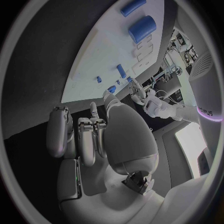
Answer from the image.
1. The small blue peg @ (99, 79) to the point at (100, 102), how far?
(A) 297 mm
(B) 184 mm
A
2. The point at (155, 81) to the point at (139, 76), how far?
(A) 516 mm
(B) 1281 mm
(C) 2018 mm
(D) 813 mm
B
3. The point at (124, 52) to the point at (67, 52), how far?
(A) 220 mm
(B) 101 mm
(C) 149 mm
C
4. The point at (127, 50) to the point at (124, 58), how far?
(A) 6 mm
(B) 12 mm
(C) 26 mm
C
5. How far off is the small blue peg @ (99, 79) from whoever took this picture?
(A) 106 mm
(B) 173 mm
B
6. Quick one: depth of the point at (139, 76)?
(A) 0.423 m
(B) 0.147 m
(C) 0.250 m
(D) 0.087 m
A
